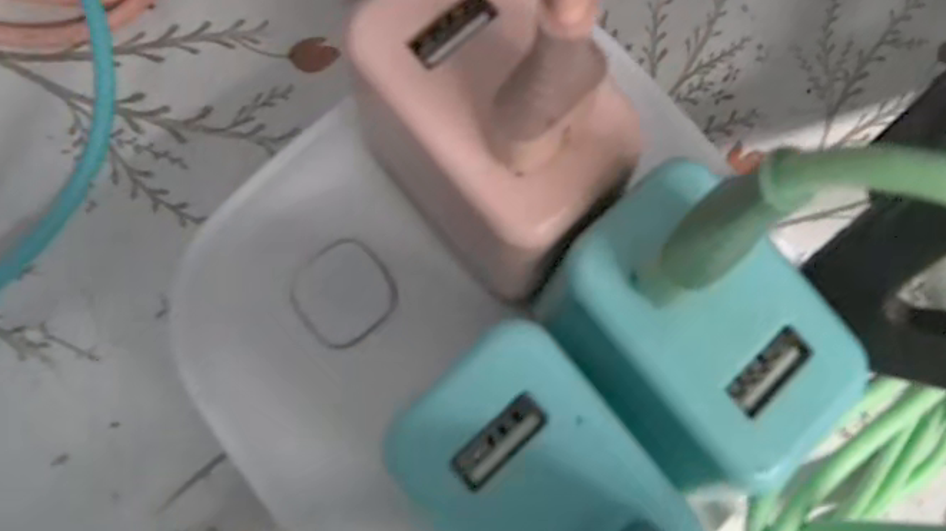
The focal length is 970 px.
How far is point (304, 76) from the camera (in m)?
0.204
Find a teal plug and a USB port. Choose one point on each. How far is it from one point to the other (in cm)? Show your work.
Teal plug: pixel (726, 367), depth ≈ 12.6 cm
USB port: pixel (525, 420), depth ≈ 12.0 cm
Difference in the image plane ≈ 2.6 cm
Depth difference = 12.6 - 12.0 = 0.6 cm
Distance = √(difference in the image plane² + depth difference²) = √(2.6² + 0.6²) = 2.7 cm
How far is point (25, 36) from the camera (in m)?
0.195
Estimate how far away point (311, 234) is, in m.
0.160
